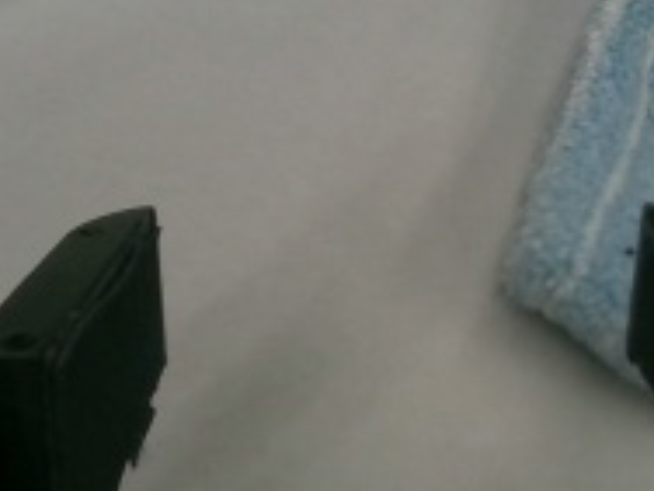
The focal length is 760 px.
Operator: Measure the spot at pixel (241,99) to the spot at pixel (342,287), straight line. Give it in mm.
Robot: 55 mm
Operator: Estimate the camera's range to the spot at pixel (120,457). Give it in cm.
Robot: 8.3 cm
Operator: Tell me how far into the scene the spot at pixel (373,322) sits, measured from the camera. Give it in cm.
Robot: 16.4 cm
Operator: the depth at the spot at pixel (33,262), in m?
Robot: 0.155 m
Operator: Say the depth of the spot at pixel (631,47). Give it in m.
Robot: 0.181 m
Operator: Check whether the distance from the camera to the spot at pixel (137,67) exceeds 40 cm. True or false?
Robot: false
